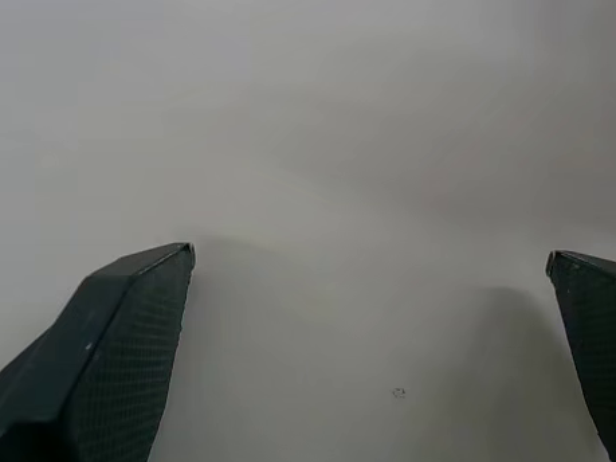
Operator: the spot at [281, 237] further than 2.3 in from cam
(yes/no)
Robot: Yes.
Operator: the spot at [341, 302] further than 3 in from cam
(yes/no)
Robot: Yes.
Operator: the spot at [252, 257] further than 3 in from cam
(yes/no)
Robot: Yes.
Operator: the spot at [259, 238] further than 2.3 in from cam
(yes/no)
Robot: Yes.
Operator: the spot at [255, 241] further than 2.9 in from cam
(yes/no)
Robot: Yes.
